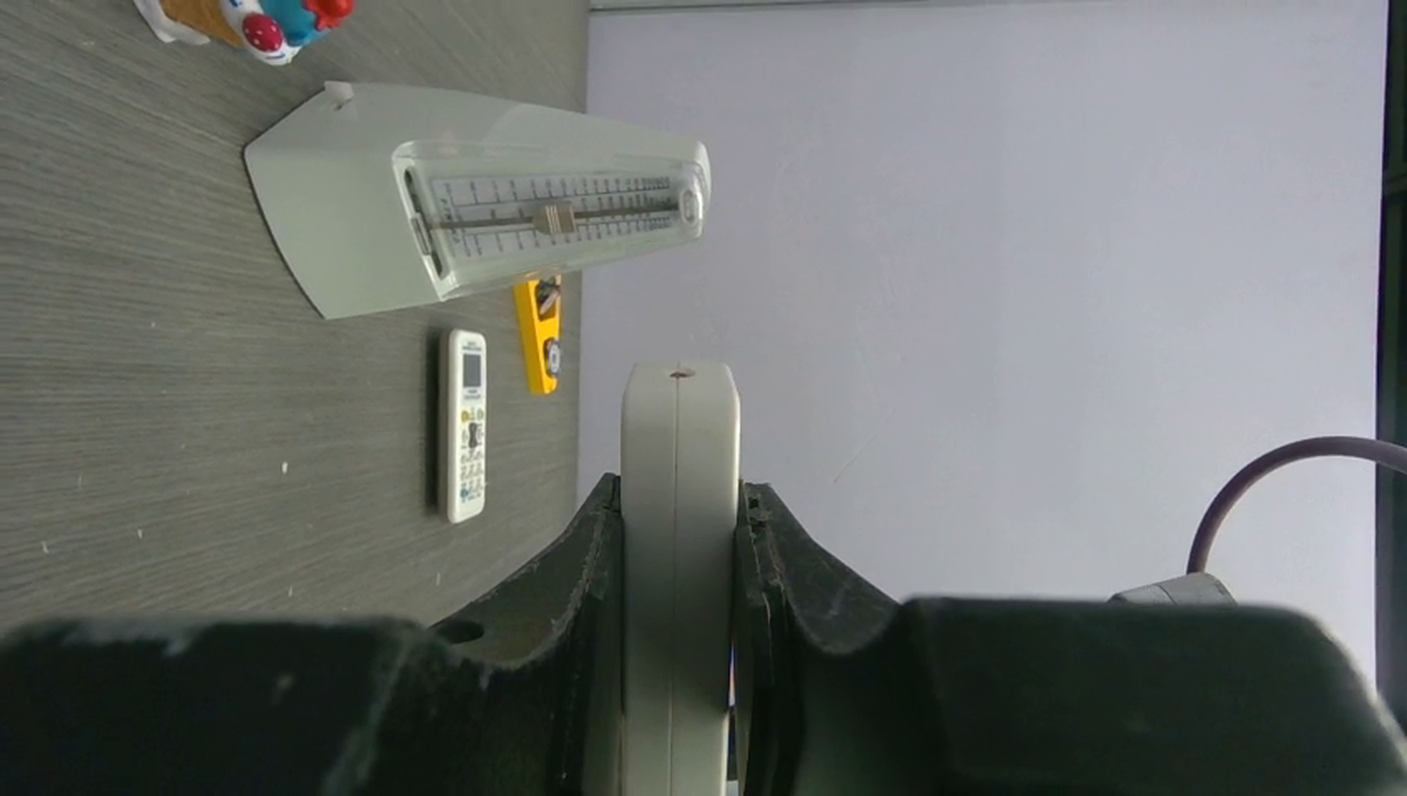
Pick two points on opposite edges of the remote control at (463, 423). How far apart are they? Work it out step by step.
Physical span ≈ 13.0 cm
Opposite edges: (463, 330), (463, 519)
Span in pixels = 519 - 330 = 189 px
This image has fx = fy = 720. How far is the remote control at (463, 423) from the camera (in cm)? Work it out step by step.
Distance = focal length × physical span / span in pixels = 720 × 13.0 / 189 = 49.5 cm
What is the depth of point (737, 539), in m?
0.12
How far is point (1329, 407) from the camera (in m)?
0.81
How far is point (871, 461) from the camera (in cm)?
86.2
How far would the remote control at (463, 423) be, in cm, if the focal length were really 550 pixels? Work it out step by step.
Distance = focal length × physical span / span in pixels = 550 × 13.0 / 189 = 37.8 cm
